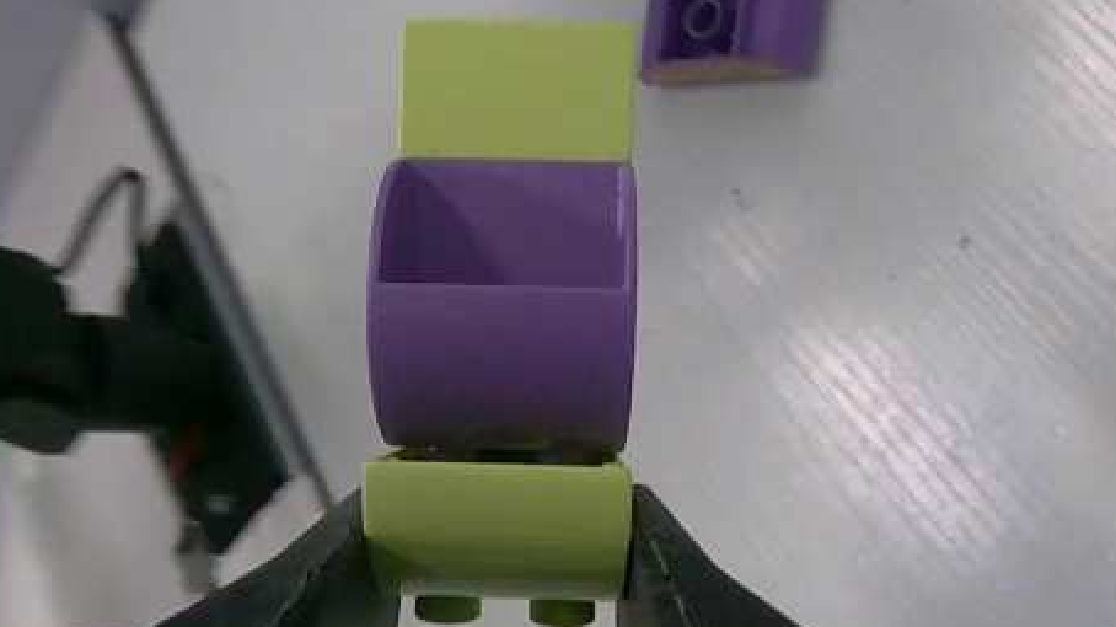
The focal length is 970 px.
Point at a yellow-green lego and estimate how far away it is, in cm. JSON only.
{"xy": [492, 89], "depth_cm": 13.1}
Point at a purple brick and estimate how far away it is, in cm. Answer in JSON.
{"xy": [746, 20], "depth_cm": 29.3}
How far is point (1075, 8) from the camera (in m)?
0.251
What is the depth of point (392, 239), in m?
0.126
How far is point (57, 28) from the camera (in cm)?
66.0
